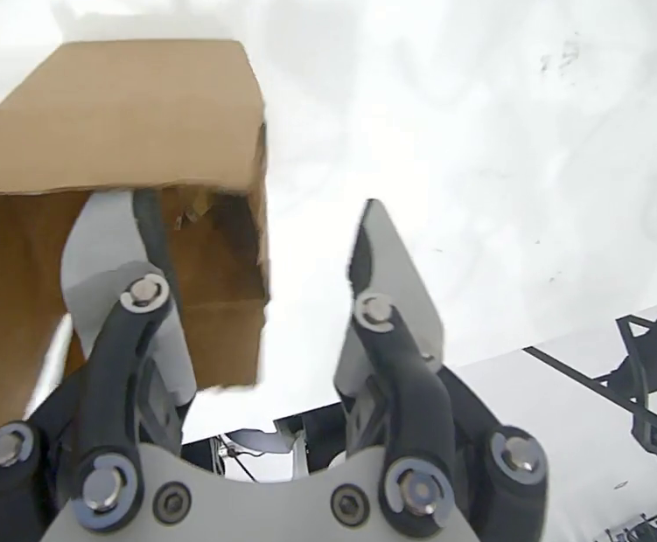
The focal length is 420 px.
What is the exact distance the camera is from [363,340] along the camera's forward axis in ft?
0.292

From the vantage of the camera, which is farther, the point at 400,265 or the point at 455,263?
the point at 455,263

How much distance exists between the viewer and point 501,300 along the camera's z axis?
14.52 inches

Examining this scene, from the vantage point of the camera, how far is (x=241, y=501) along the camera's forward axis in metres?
0.062

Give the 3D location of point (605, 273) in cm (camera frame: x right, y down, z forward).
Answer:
(23.3, 0.1, 38.7)

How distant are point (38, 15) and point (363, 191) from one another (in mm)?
187

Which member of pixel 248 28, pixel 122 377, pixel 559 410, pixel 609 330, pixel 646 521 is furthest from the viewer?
pixel 646 521

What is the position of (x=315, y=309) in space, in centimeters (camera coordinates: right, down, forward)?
(-1.0, 2.7, 31.2)

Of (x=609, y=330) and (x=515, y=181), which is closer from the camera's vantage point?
(x=515, y=181)

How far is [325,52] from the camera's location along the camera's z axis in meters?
0.188

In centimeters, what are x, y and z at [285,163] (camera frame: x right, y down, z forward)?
(-2.3, -5.8, 22.3)

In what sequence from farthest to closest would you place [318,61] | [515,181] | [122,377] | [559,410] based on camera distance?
[559,410] > [515,181] > [318,61] > [122,377]

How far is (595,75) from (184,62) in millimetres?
233

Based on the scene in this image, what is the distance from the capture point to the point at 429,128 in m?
0.236

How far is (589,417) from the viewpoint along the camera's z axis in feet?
9.398

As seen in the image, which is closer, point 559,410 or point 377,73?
point 377,73

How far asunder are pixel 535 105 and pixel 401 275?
19.8 centimetres

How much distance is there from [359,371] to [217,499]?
0.126ft

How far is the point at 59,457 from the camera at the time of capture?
0.220 feet

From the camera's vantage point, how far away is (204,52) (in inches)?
6.03

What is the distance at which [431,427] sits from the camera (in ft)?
0.241

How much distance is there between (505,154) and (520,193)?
0.125 feet

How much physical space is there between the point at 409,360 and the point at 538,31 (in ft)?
0.700
